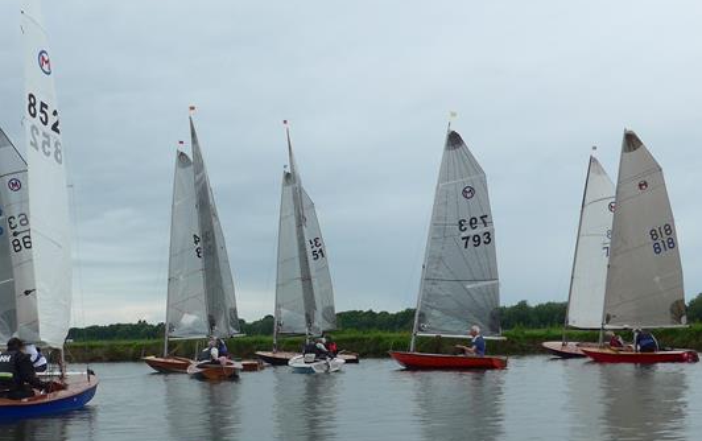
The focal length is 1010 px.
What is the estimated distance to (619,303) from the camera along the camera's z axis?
166 feet

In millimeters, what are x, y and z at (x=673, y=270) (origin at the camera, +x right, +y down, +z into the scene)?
(15647, 2428, 50179)

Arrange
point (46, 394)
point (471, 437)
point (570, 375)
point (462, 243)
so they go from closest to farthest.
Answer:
point (471, 437), point (46, 394), point (570, 375), point (462, 243)

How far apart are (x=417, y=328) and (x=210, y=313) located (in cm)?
1339

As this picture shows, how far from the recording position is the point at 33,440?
19.6 metres

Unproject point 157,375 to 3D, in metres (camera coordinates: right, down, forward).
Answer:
(-9.78, 7.84, 50.63)

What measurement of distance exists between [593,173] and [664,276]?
895cm

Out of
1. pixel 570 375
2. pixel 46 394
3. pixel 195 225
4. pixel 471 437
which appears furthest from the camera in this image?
pixel 195 225

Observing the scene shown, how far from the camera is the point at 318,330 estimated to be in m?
62.9

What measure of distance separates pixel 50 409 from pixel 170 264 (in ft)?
109

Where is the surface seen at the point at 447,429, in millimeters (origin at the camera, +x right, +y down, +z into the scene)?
(1905, 4113, 19923)

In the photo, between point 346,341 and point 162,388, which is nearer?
point 162,388

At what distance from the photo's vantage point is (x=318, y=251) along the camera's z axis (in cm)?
6652

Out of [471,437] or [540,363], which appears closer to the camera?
[471,437]

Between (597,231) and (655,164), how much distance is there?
8050 mm

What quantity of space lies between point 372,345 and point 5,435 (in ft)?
162

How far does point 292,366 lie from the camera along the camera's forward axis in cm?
4864

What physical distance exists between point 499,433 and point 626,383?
14789mm

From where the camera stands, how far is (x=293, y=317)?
62.8 meters

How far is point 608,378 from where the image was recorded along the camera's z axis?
117 feet

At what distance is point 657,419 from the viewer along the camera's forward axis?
2095 cm

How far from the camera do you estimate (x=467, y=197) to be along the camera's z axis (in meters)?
48.2

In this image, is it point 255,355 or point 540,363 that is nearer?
point 540,363
